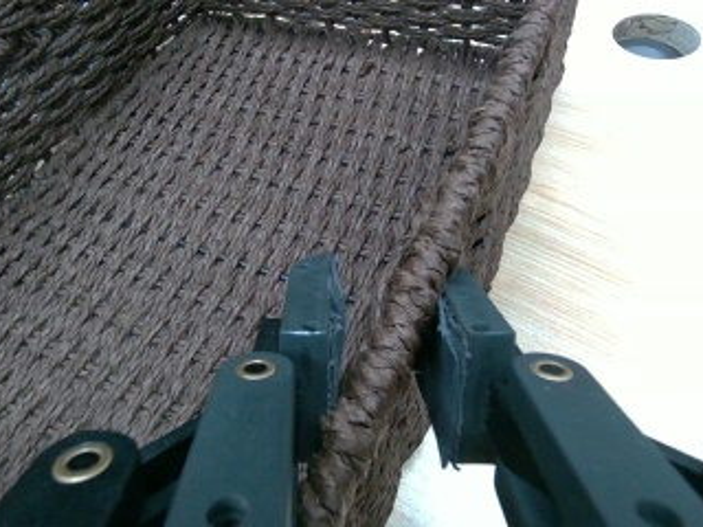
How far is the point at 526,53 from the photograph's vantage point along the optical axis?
14.6 cm

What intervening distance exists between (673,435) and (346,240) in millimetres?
147

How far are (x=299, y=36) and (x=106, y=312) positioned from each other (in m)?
0.20

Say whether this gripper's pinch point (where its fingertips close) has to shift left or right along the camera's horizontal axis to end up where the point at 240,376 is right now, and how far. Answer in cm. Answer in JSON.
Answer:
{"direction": "left", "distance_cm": 2.0}

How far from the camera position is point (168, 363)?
7.72 inches

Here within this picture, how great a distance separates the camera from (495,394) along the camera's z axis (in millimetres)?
73

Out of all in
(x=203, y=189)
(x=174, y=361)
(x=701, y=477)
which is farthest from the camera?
(x=203, y=189)

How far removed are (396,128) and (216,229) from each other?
0.11 metres

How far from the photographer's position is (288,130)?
0.26 m

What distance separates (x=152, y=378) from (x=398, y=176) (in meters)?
0.14

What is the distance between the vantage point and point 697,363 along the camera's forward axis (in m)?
0.19

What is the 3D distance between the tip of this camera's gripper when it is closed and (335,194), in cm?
12.7

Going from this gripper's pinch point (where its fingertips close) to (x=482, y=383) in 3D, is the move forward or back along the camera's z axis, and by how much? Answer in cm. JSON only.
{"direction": "back", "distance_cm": 3.7}

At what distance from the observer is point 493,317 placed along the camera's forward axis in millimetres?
78

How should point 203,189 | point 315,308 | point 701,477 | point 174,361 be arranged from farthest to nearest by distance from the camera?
point 203,189 → point 174,361 → point 315,308 → point 701,477

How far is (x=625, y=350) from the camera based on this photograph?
19.8 cm

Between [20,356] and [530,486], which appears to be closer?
[530,486]

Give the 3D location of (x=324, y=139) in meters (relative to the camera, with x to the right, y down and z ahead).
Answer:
(-0.015, -0.065, 0.251)

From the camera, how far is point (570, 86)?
0.943 ft

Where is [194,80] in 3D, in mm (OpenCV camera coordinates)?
(-96, -112, 288)

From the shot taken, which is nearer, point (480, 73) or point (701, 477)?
point (701, 477)

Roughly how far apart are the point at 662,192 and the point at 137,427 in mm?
262

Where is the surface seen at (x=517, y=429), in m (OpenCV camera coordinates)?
(0.023, 0.023, 0.066)

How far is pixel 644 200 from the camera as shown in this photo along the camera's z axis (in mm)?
237

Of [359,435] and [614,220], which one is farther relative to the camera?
[614,220]

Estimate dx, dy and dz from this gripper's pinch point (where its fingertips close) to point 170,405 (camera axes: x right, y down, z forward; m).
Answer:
(-0.077, 0.050, 0.074)

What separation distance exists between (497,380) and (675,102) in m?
0.28
